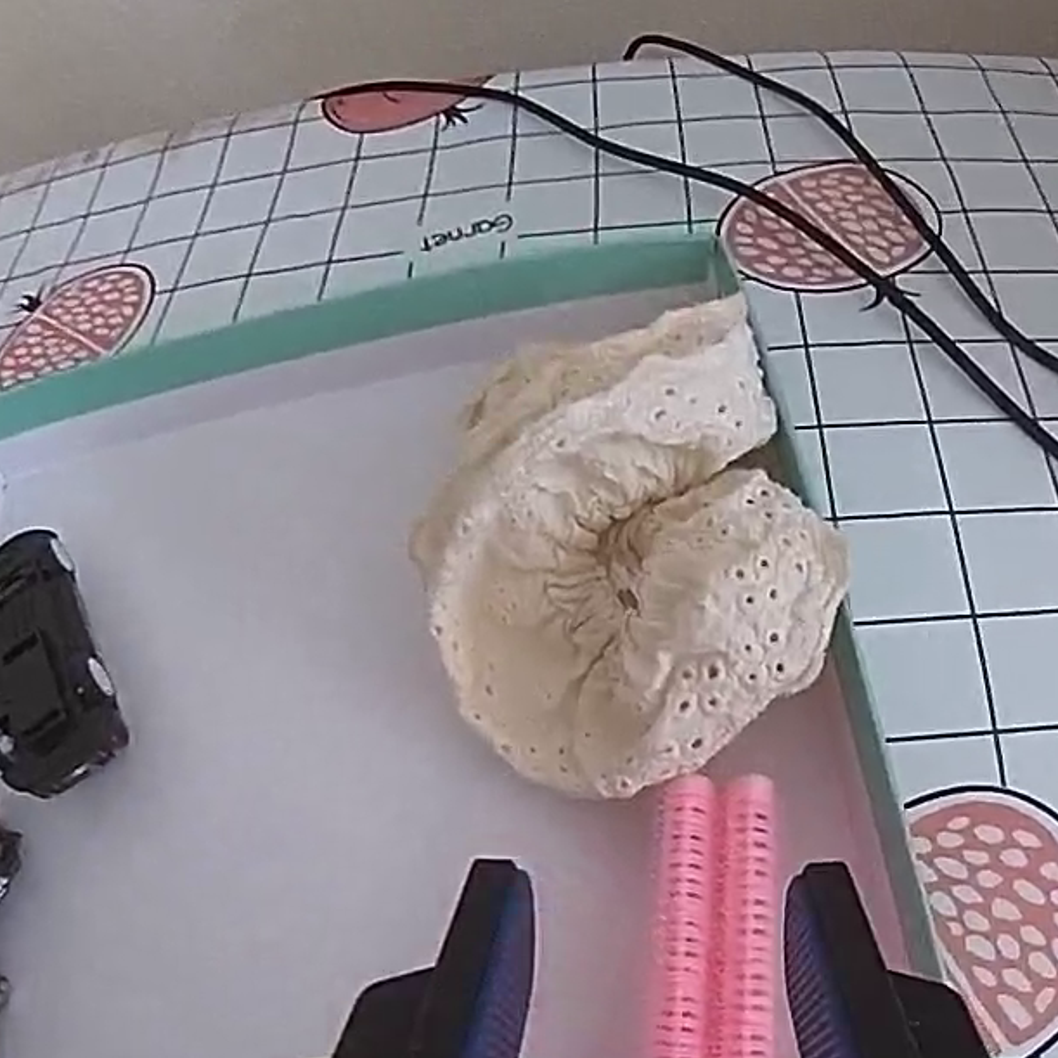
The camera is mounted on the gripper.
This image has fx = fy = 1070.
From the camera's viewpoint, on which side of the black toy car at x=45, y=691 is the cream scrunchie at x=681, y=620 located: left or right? right
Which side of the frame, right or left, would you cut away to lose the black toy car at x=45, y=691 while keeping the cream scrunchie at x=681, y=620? left
